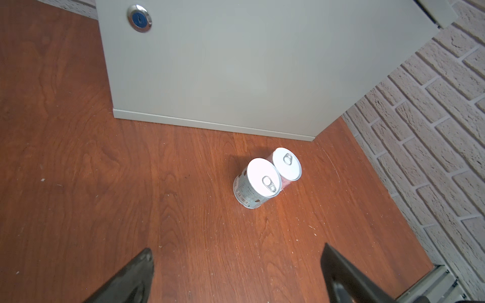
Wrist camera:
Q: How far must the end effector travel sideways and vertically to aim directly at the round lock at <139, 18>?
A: Left: 11.5 cm / up: 13.6 cm
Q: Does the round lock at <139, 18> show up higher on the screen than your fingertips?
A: Yes
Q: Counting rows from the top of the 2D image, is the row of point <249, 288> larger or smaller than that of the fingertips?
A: Larger
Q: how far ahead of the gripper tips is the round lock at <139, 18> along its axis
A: ~19.1 cm
